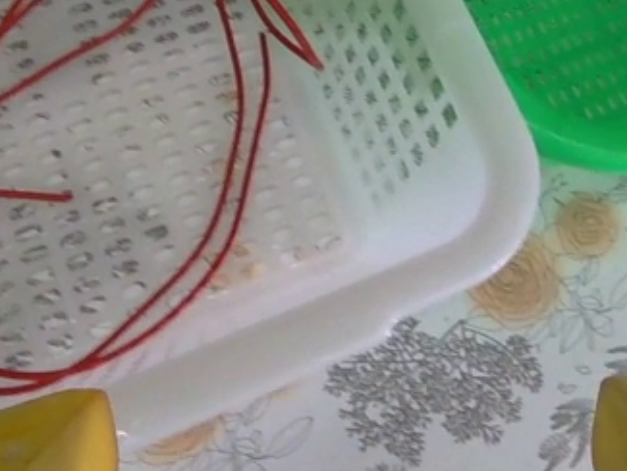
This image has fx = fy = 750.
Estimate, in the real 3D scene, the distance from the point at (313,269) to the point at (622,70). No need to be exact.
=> 174 mm.
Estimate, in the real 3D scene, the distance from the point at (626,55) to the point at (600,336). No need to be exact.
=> 135 mm.
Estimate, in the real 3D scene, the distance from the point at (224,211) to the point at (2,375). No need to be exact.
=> 103 mm.
